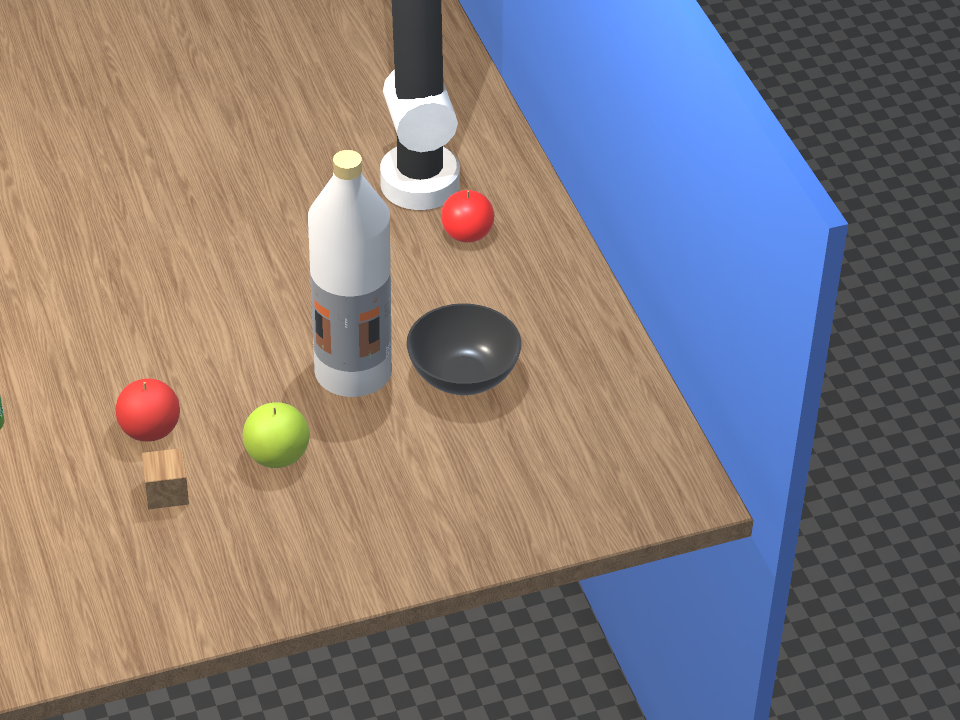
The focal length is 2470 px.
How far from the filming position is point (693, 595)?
301.7 centimetres

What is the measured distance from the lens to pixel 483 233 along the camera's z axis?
293.6 centimetres

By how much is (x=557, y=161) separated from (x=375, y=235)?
588 mm

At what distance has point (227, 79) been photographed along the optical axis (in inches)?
125.15

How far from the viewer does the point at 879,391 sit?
149.09 inches

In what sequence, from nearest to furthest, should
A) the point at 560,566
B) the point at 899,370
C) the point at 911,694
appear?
the point at 560,566 → the point at 911,694 → the point at 899,370

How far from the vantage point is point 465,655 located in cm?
340.7

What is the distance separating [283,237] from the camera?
2963mm

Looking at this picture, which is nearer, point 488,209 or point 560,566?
point 560,566

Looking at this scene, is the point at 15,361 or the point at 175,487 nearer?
the point at 175,487

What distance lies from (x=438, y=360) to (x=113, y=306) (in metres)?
0.390

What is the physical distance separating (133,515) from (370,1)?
3.123 feet

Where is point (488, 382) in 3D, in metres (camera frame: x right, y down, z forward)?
(0.009, 0.025, 2.731)

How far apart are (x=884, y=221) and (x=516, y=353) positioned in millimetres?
1458

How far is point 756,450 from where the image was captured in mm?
2690

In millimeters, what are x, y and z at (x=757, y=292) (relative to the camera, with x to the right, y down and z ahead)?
(290, -71, 2581)

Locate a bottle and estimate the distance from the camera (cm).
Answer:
(350, 282), 265.1 cm

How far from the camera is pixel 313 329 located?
108.01 inches
